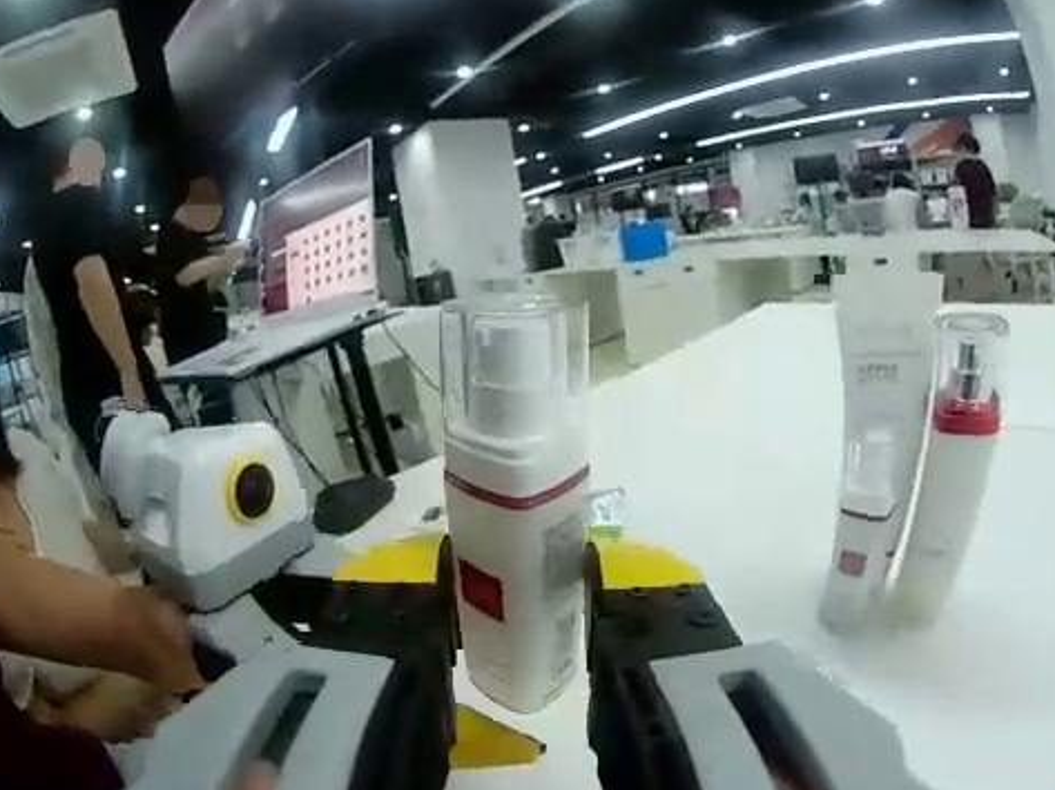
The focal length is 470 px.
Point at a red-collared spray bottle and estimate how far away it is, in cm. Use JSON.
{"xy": [514, 347], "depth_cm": 9.4}
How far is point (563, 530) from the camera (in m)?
0.101
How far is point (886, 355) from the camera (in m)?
0.176
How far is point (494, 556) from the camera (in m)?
0.097
